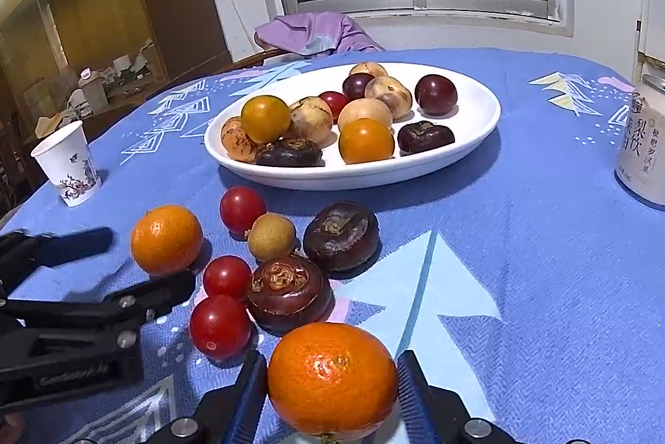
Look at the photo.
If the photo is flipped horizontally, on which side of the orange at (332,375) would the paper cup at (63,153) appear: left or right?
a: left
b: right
b

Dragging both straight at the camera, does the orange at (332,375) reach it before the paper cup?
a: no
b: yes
b

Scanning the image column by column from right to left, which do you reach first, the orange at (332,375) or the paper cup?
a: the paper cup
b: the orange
b

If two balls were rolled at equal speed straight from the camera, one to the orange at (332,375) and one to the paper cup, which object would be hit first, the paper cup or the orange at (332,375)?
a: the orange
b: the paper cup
a

